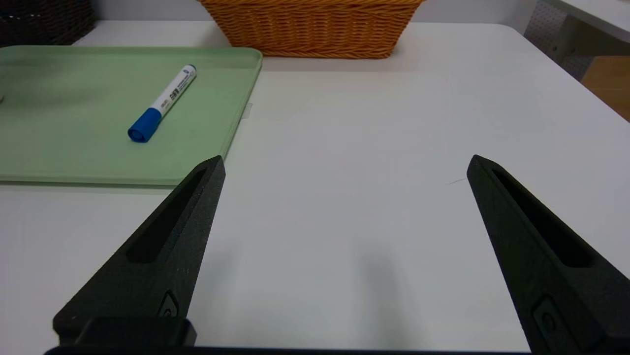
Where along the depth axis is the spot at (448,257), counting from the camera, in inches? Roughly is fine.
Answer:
8 inches
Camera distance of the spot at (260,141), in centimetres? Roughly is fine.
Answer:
30 centimetres
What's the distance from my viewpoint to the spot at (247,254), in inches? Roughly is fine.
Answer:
8 inches
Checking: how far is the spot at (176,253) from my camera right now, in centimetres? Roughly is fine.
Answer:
8 centimetres
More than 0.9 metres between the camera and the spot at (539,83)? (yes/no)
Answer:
No
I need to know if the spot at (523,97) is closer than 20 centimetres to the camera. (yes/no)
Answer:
No
